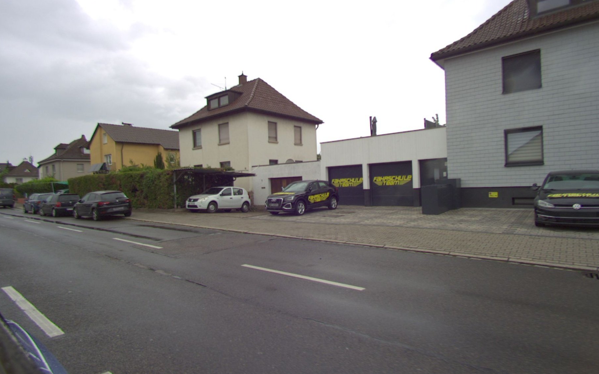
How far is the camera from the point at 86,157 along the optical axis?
5346cm

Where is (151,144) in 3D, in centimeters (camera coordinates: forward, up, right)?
(4178, 528, -1886)

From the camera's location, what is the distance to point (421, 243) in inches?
312

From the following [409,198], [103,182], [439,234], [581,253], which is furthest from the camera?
[103,182]

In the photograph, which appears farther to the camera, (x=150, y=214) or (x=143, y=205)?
(x=143, y=205)

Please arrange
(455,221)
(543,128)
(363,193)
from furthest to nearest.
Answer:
(363,193) > (543,128) > (455,221)

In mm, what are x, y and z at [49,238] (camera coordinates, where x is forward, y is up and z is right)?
(11098, -1685, -8478)

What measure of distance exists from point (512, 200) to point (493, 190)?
778 mm

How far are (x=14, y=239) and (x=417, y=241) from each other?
1263 centimetres

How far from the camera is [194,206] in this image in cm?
1747

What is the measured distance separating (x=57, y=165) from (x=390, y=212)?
183ft

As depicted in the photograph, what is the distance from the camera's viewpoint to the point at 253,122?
2336 centimetres

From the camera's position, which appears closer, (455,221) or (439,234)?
(439,234)

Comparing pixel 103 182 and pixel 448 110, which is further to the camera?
pixel 103 182

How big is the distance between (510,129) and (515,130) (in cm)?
21

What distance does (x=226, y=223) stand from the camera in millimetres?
13391

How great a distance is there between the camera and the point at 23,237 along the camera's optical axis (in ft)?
37.0

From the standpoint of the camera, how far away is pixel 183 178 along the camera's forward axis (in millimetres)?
19214

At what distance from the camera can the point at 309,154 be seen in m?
28.3

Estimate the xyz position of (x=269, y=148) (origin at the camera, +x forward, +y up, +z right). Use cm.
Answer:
(2458, 282, -223)

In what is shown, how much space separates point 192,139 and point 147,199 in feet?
26.7

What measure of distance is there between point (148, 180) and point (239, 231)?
35.9 feet

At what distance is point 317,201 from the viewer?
50.6 ft
